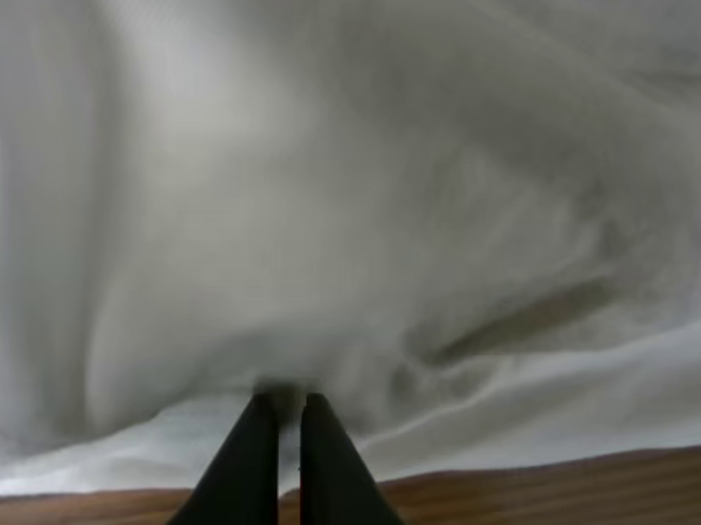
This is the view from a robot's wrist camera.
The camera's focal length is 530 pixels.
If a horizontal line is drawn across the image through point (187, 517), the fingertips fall above it.
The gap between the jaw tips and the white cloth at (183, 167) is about 5 cm.
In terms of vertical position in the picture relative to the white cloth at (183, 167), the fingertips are further down.
